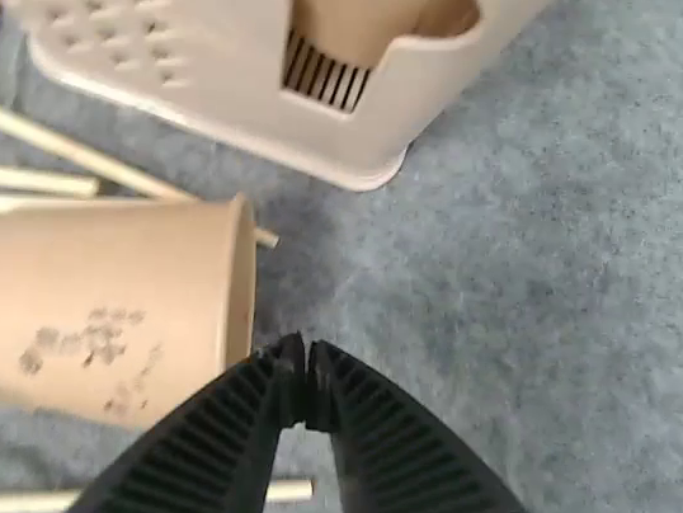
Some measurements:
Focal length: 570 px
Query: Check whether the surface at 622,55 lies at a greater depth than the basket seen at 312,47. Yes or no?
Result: yes
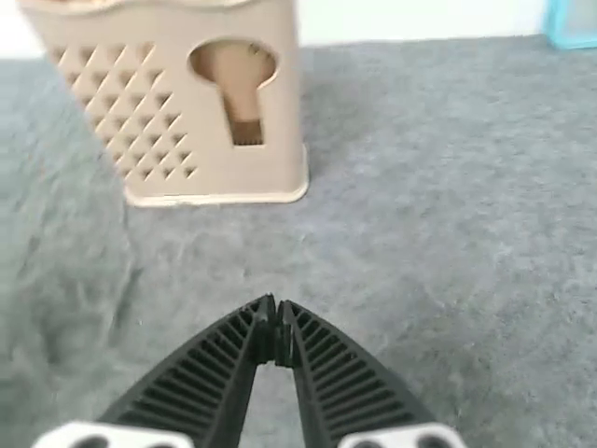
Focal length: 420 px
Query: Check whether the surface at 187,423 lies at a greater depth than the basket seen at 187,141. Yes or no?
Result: no
